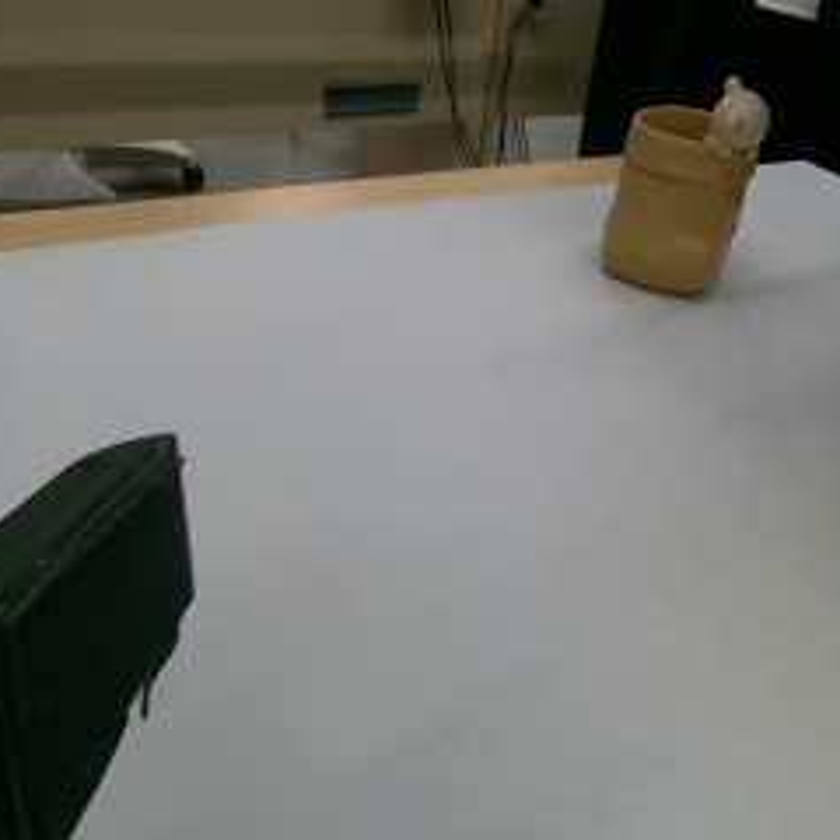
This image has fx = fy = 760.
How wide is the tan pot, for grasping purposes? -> 2.3 inches
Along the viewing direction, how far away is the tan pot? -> 14.7 inches
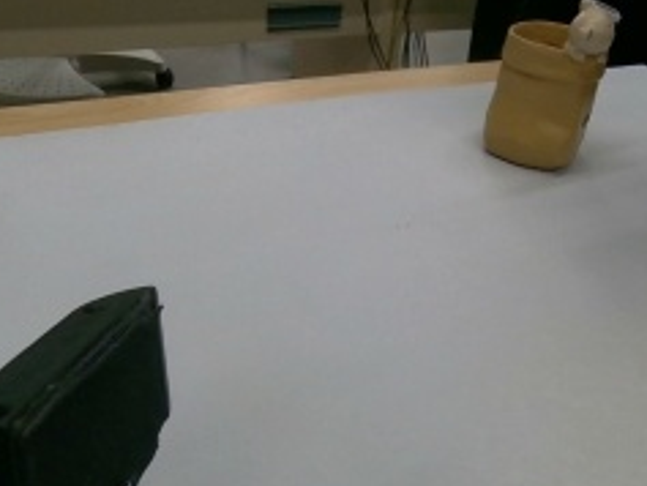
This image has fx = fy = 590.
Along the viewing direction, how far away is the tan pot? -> 14.5 inches
